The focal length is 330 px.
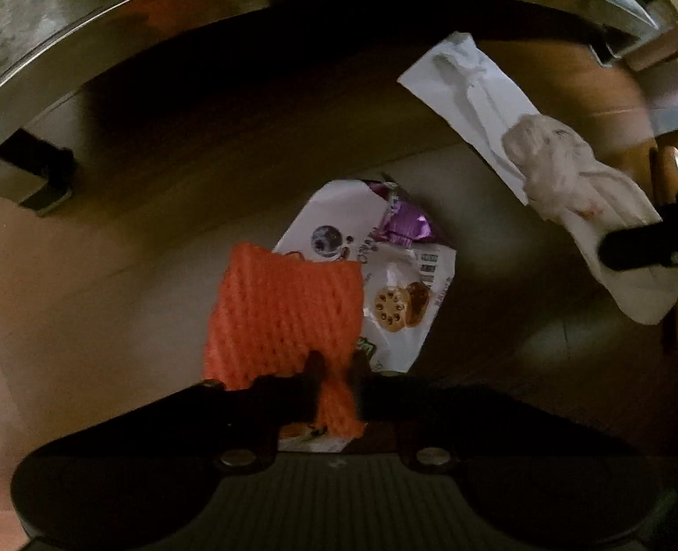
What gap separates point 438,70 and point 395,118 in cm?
5.5

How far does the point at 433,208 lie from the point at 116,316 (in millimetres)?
196

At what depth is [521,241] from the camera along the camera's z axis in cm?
19.9

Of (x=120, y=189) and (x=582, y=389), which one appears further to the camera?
(x=582, y=389)

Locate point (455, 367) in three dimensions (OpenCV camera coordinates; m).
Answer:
(0.070, 0.055, 0.187)

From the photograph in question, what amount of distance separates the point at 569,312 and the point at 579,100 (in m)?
0.21

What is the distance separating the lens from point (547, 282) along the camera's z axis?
202 millimetres

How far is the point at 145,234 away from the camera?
0.536 ft

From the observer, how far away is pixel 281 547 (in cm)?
3.7

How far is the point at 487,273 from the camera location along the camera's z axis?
0.19m

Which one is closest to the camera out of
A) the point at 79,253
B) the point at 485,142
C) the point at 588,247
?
the point at 588,247

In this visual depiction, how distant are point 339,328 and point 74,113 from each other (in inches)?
8.98

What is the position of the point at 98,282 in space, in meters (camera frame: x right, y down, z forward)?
(-0.140, 0.004, 0.158)

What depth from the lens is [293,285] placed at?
0.14 metres

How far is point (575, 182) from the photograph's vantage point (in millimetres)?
95

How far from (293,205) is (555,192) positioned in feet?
0.42

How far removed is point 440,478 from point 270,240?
146 millimetres

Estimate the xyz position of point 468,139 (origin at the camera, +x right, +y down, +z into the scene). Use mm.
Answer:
(85, -89, 194)

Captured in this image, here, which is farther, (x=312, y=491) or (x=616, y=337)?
(x=616, y=337)

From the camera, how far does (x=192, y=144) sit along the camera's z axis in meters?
0.17

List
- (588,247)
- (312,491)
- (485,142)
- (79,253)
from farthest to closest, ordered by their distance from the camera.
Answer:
(485,142)
(79,253)
(588,247)
(312,491)

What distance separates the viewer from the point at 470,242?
0.19 m
